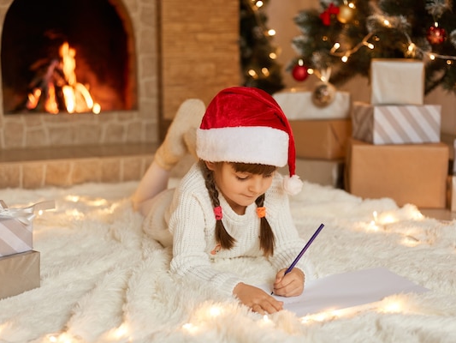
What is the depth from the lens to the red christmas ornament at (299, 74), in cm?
287.5
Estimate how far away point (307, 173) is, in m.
2.639
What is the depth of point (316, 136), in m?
2.676
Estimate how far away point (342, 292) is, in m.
1.457
